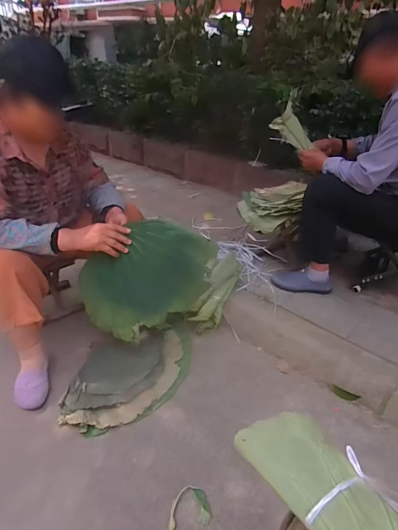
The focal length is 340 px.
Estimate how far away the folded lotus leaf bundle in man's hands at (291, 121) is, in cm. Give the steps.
Opposite edges: (291, 90), (308, 149)
Actual span ~ 26.7 cm
Span in the image = sqrt((308 - 291)**2 + (149 - 90)**2) = 61 px
Depth = focal length * actual span / span in the image = 340 * 26.7 / 61 = 148.8 cm
